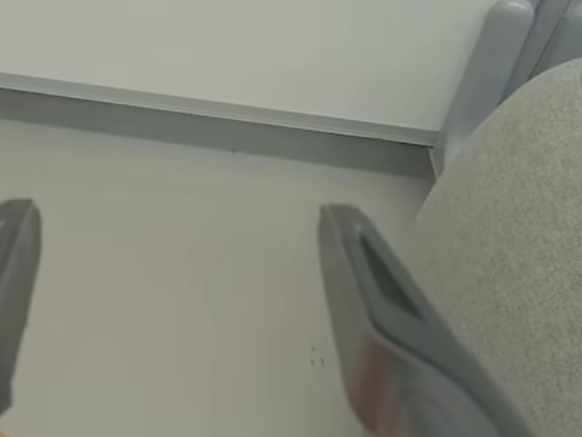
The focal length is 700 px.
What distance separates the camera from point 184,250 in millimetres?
683

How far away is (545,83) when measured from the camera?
0.424 meters

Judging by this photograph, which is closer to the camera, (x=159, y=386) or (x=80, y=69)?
(x=159, y=386)

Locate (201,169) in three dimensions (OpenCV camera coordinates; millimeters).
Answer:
(-98, -54, 767)

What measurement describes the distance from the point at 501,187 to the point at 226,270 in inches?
13.12

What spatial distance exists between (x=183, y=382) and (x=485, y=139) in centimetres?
30.8

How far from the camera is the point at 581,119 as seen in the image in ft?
1.253

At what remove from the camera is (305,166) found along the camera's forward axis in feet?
2.628

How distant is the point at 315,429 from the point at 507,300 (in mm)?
271

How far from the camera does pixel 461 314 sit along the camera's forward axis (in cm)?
39.6

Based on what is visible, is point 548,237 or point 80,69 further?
point 80,69

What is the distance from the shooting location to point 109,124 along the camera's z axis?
793mm

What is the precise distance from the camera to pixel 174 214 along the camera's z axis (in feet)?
2.339

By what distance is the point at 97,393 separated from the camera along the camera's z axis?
0.561 metres

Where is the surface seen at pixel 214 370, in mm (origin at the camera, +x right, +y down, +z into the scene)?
(-65, 128, 600)

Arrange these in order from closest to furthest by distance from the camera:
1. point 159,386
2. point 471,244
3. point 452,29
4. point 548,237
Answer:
point 548,237
point 471,244
point 159,386
point 452,29

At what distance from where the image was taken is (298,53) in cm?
69.7

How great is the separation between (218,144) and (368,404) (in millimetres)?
721

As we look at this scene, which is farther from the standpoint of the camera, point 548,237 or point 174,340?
point 174,340

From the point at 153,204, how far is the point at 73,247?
9.9 cm

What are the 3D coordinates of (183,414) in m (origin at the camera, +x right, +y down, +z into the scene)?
(-0.086, 0.156, 0.566)

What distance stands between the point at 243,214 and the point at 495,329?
0.401 m

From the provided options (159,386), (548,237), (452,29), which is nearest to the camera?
(548,237)
